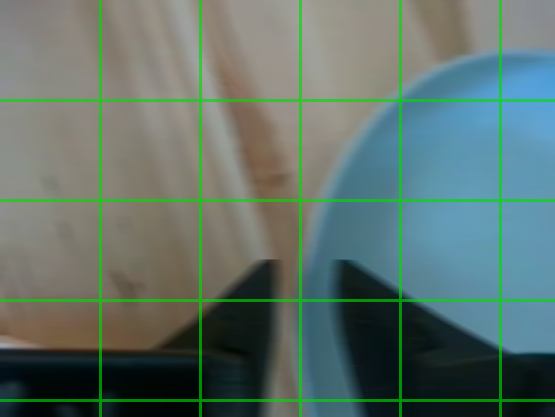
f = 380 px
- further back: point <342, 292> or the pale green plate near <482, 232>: the pale green plate near <482, 232>
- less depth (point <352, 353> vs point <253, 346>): point <253, 346>
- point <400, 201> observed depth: 150 mm
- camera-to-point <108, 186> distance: 129 mm
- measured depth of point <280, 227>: 141 mm
